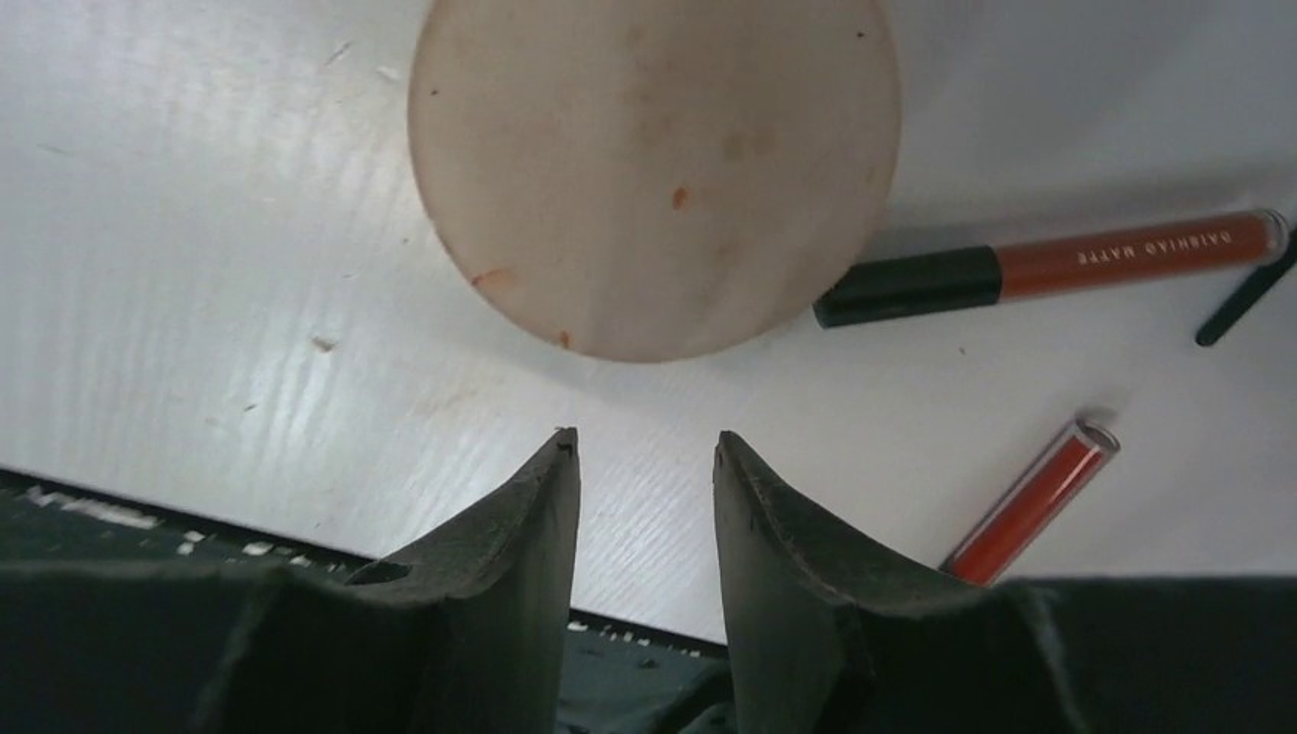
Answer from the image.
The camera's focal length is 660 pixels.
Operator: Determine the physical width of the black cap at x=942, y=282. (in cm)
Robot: 1.3 centimetres
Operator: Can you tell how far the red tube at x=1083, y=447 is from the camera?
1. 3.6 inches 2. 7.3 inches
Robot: 2
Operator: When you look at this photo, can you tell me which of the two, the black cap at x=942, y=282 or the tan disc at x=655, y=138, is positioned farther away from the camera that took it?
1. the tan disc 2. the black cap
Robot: 2
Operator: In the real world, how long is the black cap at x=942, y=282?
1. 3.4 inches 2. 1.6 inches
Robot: 2
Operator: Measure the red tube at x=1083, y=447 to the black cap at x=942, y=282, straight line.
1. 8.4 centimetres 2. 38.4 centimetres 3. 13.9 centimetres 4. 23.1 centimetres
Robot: 1
